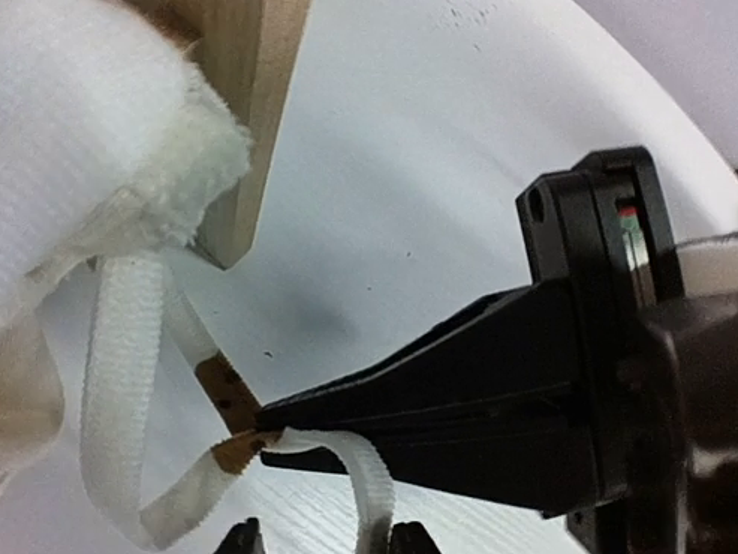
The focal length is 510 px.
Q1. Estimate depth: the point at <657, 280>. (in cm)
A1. The depth is 9.7 cm.

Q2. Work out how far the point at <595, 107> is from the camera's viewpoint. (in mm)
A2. About 333 mm.

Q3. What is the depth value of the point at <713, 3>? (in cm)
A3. I'd estimate 33.7 cm.

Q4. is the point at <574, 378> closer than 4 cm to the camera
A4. no

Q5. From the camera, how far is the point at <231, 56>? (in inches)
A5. Depth: 3.4 in.

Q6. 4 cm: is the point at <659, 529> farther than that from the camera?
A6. yes

